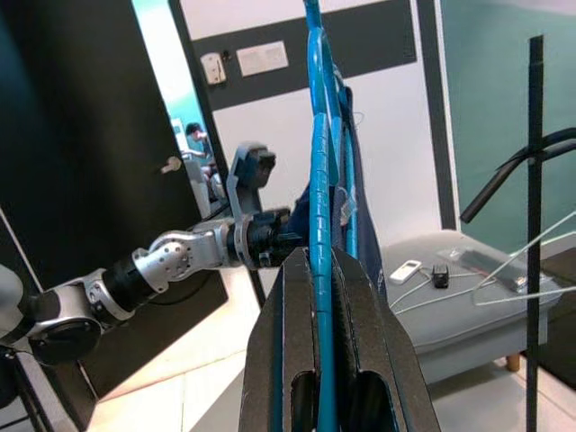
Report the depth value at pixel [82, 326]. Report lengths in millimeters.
382

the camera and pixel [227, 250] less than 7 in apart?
No.

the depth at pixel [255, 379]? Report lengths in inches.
2.5

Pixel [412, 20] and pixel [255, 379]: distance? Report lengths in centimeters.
137.5

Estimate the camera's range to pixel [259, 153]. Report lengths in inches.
17.1

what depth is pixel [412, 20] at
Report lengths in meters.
1.200

